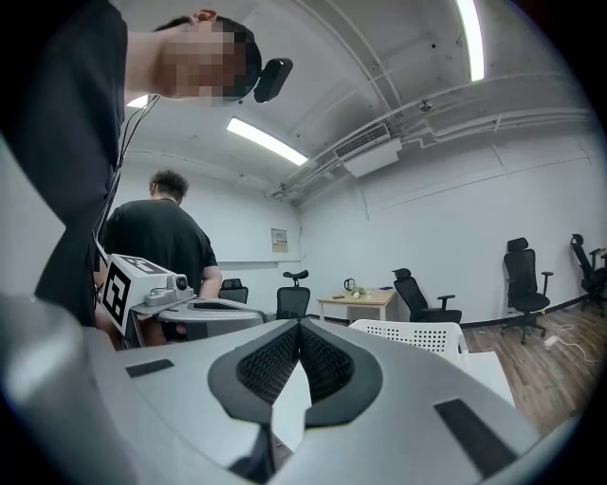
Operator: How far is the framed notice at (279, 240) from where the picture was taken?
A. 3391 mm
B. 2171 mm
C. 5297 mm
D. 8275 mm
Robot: A. 3391 mm
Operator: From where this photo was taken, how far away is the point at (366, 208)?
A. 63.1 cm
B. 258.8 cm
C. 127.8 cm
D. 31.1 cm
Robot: B. 258.8 cm
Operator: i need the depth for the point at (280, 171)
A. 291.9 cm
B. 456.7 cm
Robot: A. 291.9 cm
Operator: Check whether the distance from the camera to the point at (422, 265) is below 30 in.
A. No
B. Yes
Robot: A. No
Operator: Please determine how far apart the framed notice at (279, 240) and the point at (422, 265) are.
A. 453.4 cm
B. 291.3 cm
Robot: B. 291.3 cm
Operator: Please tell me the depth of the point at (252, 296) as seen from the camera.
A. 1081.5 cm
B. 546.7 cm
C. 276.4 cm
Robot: C. 276.4 cm
